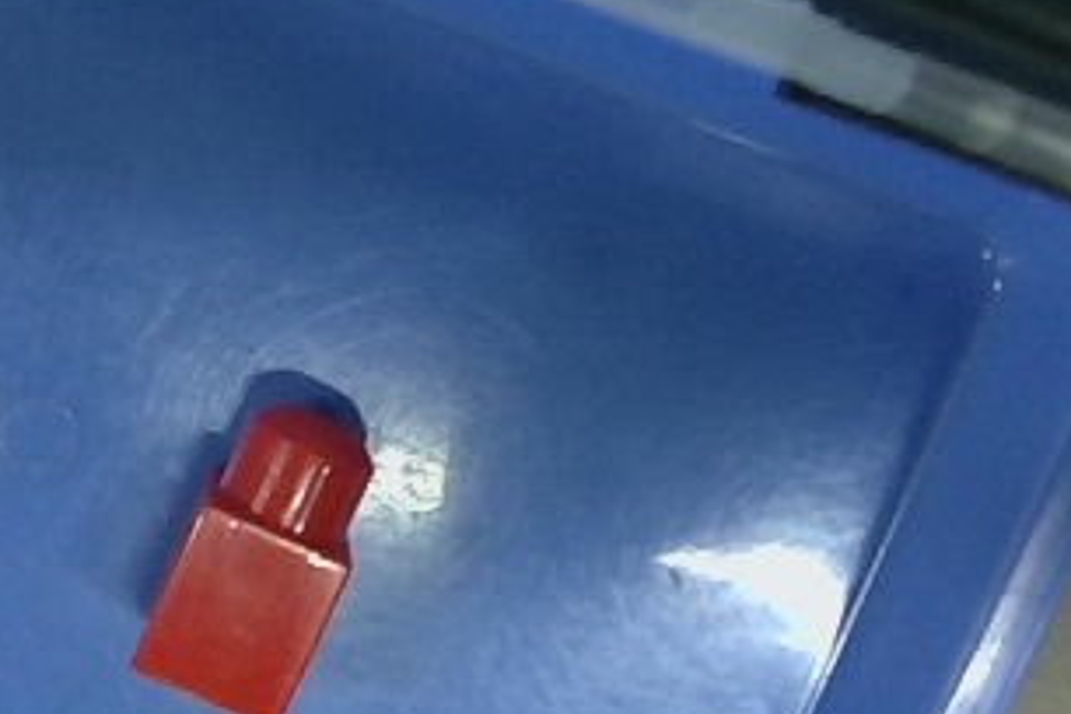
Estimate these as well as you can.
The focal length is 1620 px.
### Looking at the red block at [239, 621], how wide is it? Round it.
I'd put it at 3 centimeters.

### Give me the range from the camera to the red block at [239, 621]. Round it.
Estimated at 31 centimeters.

